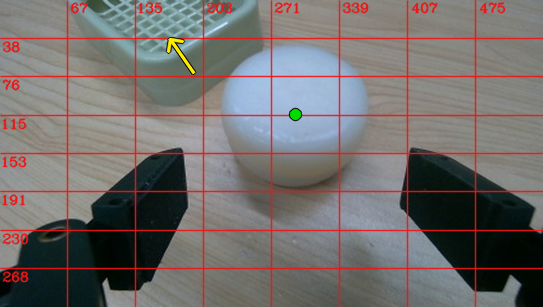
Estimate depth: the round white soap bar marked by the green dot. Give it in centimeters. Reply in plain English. The round white soap bar marked by the green dot has a depth from the camera of 11.1 cm.
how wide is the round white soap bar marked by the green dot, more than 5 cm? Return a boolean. True
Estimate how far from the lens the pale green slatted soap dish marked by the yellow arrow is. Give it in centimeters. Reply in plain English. The distance between the camera and the pale green slatted soap dish marked by the yellow arrow comes out to 17.3 cm.
